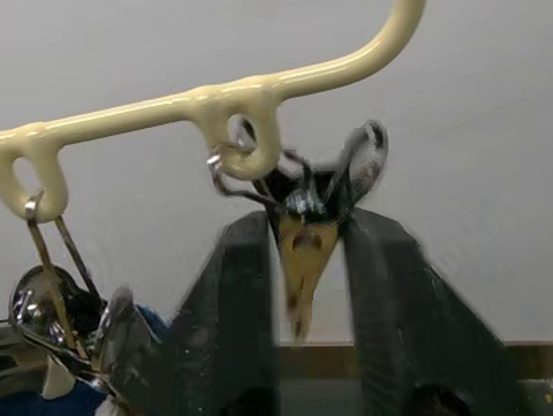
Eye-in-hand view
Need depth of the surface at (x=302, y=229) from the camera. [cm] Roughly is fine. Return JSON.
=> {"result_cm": 10}
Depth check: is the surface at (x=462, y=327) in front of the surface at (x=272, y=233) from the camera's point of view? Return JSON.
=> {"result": true}
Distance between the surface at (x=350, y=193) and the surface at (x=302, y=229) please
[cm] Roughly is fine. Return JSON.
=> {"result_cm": 1}
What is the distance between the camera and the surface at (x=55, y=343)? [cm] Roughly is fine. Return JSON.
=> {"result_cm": 12}
